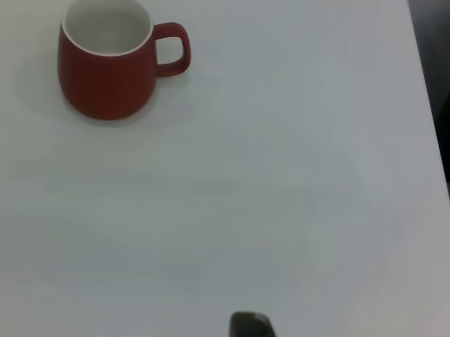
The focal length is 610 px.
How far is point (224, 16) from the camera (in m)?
0.645
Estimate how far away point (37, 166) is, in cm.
54.2
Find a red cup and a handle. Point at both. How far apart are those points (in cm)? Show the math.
Red cup: at (110, 69), depth ≈ 52.0 cm
Handle: at (170, 29), depth ≈ 57.1 cm
Offset in the image plane ≈ 7.1 cm
Depth offset = 57.1 - 52.0 = 5.1 cm
Total distance = √(offset in the image plane² + depth offset²) = √(7.1² + 5.1²) = 8.7 cm
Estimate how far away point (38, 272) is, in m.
0.491
